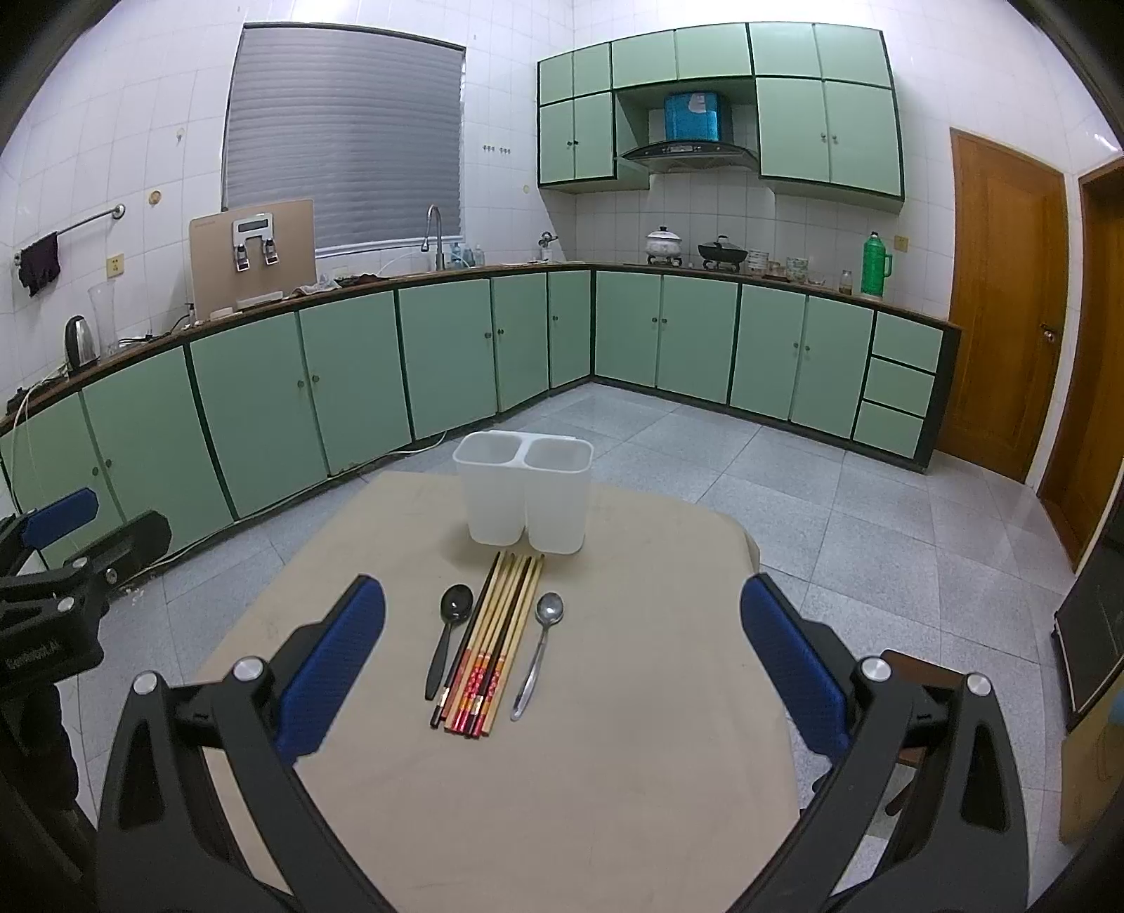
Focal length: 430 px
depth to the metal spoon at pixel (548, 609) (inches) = 17
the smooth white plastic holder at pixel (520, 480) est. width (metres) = 0.14
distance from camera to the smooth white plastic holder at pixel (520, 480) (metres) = 0.46
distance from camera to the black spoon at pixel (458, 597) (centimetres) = 43
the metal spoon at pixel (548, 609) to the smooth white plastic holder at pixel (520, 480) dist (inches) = 6
